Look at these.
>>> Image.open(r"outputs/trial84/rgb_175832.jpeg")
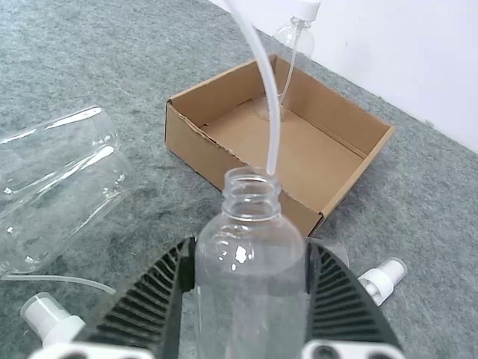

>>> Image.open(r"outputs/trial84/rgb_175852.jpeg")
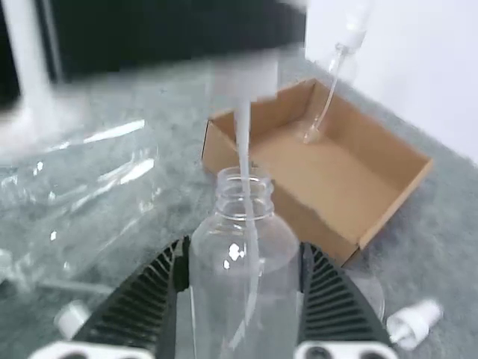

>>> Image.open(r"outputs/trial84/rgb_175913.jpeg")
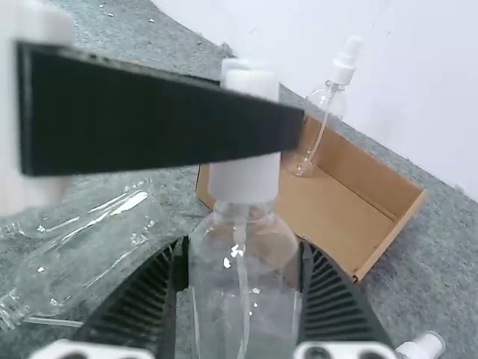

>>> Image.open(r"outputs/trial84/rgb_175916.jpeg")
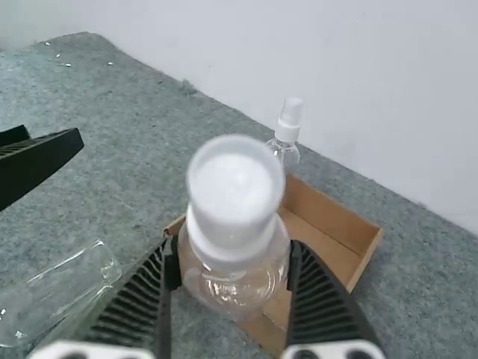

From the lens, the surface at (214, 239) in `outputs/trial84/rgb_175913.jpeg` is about 11.7 centimetres away.
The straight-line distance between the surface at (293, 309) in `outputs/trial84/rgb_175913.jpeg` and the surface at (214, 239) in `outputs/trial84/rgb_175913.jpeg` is 3.9 centimetres.
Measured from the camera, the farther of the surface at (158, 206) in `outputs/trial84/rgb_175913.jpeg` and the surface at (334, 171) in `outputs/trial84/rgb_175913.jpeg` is the surface at (334, 171) in `outputs/trial84/rgb_175913.jpeg`.
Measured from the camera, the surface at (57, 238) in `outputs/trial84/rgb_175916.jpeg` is 33.9 centimetres away.
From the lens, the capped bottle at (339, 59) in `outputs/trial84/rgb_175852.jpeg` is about 31.4 centimetres away.
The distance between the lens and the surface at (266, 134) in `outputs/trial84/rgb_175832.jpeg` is 36.3 centimetres.
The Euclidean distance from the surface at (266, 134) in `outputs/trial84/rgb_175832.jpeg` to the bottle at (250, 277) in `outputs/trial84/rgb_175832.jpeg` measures 26.3 centimetres.
